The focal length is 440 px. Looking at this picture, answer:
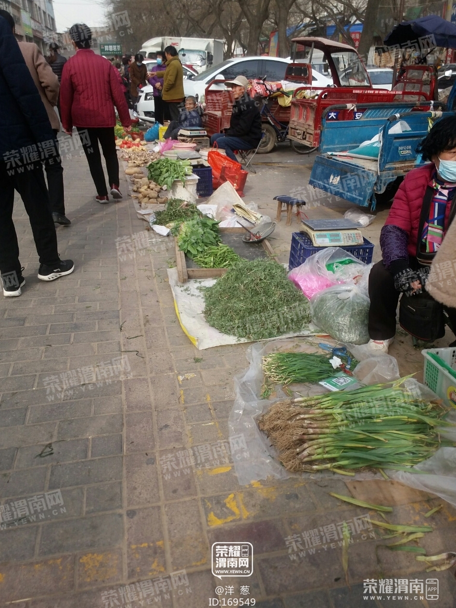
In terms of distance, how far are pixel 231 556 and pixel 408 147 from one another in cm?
566

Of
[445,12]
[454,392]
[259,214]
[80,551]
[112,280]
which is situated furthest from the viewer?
[445,12]

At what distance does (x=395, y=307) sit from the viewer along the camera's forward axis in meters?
3.18

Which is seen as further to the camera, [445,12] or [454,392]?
[445,12]

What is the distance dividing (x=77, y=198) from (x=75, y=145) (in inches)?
215

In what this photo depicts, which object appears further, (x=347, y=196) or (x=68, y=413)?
(x=347, y=196)

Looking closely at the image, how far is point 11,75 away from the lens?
11.1ft

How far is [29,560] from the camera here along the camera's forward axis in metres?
1.88

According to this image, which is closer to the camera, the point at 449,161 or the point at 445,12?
the point at 449,161

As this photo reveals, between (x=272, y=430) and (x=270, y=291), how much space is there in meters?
1.45

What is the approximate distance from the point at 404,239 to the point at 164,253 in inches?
114

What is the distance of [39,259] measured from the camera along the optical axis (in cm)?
461

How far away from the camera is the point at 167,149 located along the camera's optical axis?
7711 millimetres

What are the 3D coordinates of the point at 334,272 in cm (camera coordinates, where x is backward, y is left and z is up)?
(-384, -92, 27)

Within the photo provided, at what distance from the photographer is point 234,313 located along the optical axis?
354 centimetres

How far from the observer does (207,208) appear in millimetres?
6102

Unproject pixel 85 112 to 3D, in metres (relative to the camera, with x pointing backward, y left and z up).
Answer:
(-5.84, 1.87, 2.51)

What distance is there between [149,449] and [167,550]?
0.60m

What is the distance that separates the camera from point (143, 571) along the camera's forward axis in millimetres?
1843

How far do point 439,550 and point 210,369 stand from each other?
1.70 m

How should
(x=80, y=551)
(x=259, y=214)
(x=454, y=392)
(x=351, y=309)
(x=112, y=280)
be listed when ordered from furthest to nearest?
(x=259, y=214)
(x=112, y=280)
(x=351, y=309)
(x=454, y=392)
(x=80, y=551)

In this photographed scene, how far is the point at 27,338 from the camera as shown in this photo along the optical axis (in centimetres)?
344

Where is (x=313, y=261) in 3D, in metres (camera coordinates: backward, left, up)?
(-3.88, -0.75, 0.37)
